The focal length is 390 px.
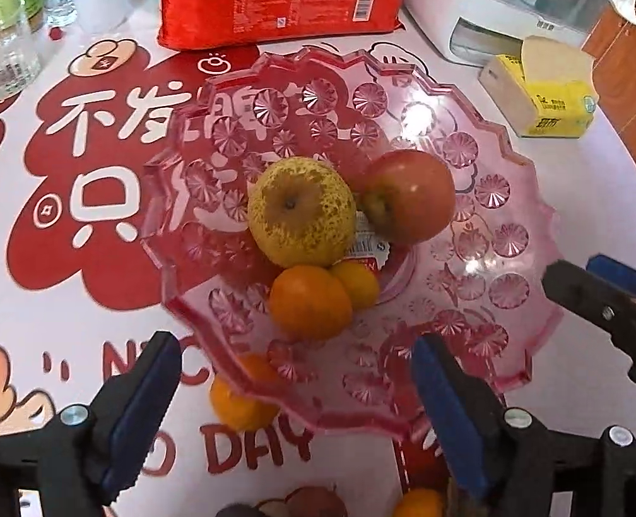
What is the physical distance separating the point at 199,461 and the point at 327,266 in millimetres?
142

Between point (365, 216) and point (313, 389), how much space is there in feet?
0.497

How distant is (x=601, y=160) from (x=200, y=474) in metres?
0.582

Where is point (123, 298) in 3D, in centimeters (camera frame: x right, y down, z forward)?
(-12.7, 2.8, 23.3)

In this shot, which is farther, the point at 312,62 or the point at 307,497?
the point at 312,62

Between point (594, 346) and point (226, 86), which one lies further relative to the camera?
point (594, 346)

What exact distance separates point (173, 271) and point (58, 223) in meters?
0.142

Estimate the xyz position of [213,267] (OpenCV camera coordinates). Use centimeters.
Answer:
(-5.8, 0.5, 21.0)

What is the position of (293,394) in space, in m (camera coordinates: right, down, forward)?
(-0.010, 0.062, 0.168)

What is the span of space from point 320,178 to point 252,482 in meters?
0.186

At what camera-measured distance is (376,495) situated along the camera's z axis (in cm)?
21.3

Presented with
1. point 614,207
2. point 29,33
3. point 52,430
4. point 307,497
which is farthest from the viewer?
point 614,207

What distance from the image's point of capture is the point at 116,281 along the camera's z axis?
0.237m

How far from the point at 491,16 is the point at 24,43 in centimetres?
51.0

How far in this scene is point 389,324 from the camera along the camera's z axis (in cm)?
25.4

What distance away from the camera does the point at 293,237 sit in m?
0.219

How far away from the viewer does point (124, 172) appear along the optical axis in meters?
0.272

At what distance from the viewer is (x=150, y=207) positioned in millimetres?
190

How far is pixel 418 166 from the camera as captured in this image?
0.252 m

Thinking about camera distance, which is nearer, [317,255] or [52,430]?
[52,430]

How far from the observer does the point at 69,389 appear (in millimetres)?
199

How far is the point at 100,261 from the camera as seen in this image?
0.239 meters

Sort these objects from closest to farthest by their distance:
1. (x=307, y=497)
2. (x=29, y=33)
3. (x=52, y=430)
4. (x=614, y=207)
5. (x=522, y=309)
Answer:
(x=52, y=430) → (x=307, y=497) → (x=522, y=309) → (x=29, y=33) → (x=614, y=207)
